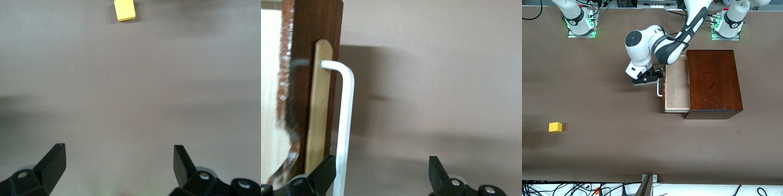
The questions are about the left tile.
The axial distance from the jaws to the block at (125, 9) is 34.9 cm.
